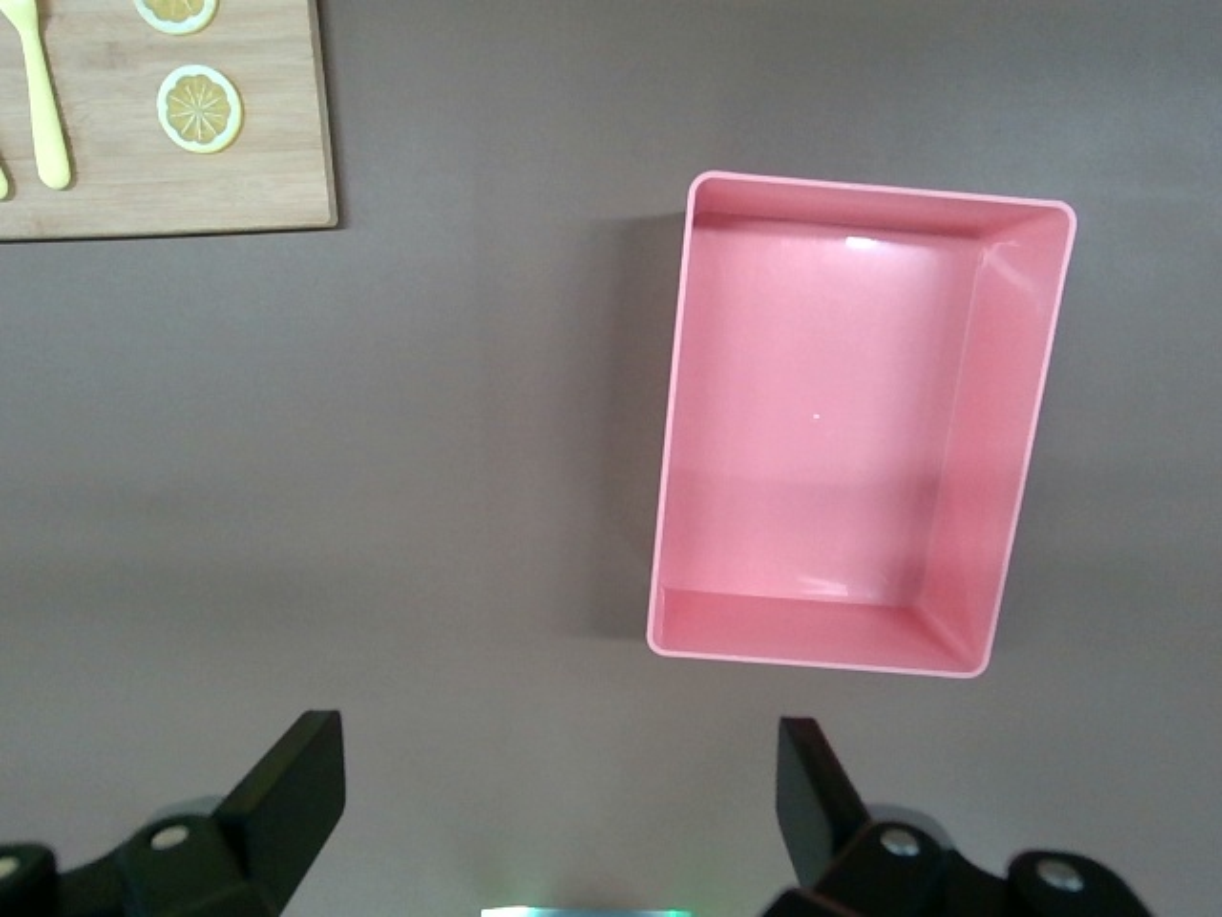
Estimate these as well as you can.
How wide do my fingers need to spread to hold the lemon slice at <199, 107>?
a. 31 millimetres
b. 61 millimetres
b. 61 millimetres
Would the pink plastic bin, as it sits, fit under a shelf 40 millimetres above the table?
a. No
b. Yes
a. No
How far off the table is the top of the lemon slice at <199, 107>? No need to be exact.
15 millimetres
